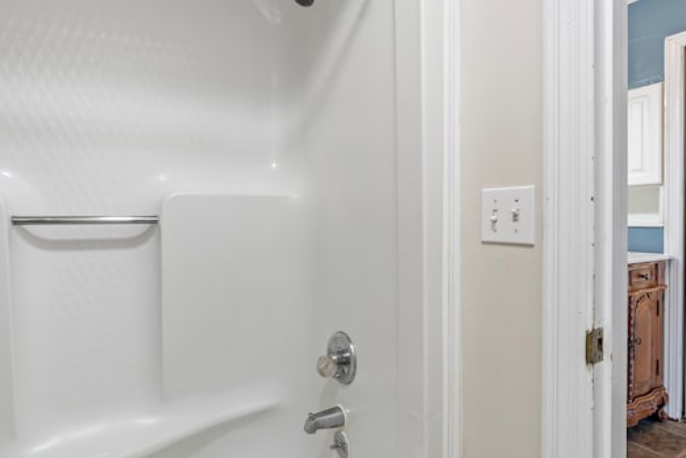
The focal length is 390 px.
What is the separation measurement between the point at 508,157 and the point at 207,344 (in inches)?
41.6

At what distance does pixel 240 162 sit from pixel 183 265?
44 cm

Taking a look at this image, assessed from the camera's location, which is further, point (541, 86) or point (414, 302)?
point (414, 302)

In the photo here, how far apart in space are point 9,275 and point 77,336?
26 centimetres

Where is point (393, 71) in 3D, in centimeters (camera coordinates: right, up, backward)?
(12, 37, -92)

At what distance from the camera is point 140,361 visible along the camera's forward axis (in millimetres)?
1231

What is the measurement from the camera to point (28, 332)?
42.2 inches

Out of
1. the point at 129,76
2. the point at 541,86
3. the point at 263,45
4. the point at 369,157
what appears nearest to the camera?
the point at 541,86

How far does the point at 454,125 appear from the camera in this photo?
0.84m

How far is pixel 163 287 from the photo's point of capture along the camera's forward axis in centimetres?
119

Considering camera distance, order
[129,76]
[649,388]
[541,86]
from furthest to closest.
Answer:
[649,388] > [129,76] > [541,86]

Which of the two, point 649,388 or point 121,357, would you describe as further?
point 649,388

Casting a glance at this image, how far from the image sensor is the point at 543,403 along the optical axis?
72 cm

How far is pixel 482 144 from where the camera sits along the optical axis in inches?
31.7

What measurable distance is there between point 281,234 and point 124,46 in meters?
0.81

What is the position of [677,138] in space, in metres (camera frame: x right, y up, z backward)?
(1.86, 0.51, -2.29)

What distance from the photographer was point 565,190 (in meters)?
0.68

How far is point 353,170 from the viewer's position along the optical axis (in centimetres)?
110

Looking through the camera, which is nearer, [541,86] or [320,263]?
[541,86]

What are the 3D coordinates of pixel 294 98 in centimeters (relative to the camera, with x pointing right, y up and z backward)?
(-18, 48, -139)

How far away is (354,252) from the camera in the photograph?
1.10 m

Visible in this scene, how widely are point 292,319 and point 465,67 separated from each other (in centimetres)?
96

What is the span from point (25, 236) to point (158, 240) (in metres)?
0.36
